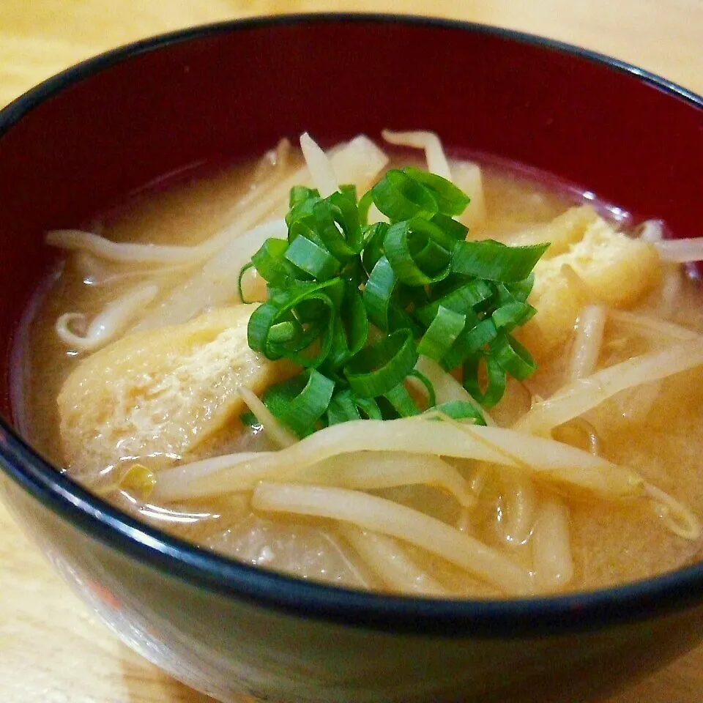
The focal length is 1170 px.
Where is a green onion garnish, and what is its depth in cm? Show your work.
Location: (389, 303)
Opposite edges: (250, 323), (532, 285)
Span in the image = √((532 − 250)² + (323 − 285)²) = 285 px
Actual span ≈ 4.2 cm
Distance from the camera = focal length × actual span / span in the image = 1170 × 4.2 / 285 = 17.2 cm
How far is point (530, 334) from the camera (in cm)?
18.5
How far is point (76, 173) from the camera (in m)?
0.206
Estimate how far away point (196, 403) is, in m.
0.170
